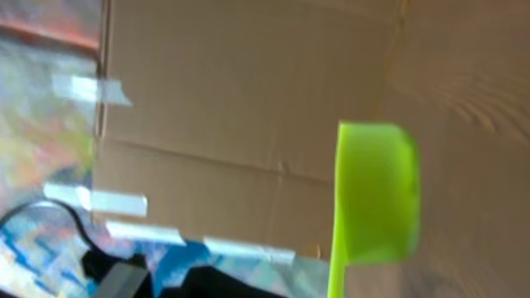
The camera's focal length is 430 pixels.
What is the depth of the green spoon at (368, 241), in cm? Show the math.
Real size ~ 2.1 cm
Edges: (333, 239), (414, 245)
Size in the image = sqrt((414 - 333)**2 + (245 - 239)**2) = 81 px
Distance from the camera = focal length * real size / size in the image = 430 * 2.1 / 81 = 11.1 cm
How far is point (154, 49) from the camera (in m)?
0.906
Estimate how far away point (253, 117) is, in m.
0.980
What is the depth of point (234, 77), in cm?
94.2
